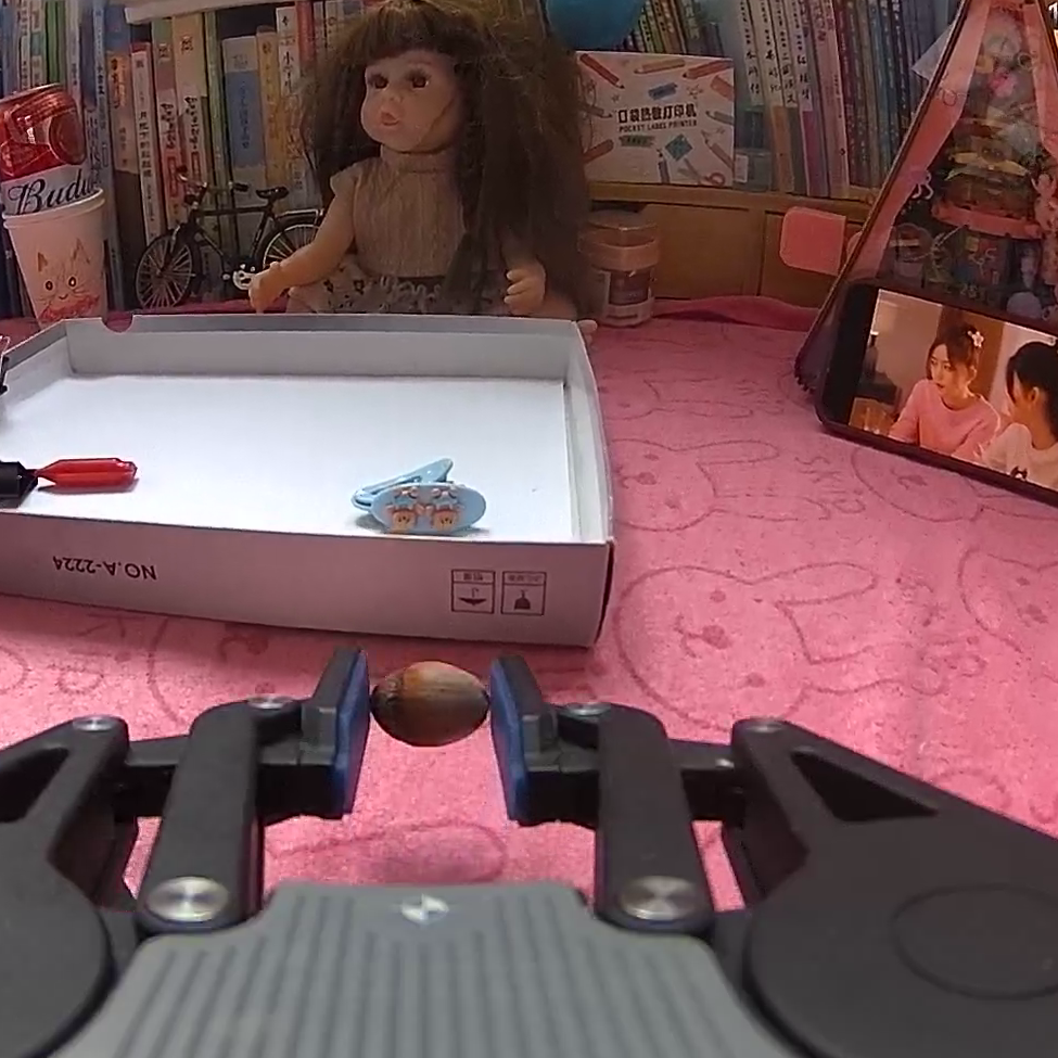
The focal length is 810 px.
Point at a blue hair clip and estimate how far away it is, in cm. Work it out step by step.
Pixel: (416, 504)
Edges: (377, 522), (470, 488)
Apparent span = √((470 - 377)² + (522 - 488)²) = 99 px
Real span ≈ 3.5 cm
Depth = focal length · real span / apparent span = 810 · 3.5 / 99 = 28.6 cm
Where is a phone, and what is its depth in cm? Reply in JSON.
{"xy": [977, 391], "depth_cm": 32.2}
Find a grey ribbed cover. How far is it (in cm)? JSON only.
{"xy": [361, 1037], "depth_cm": 4.2}
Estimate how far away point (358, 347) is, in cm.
43.1
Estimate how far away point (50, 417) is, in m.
0.390
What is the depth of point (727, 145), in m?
0.523
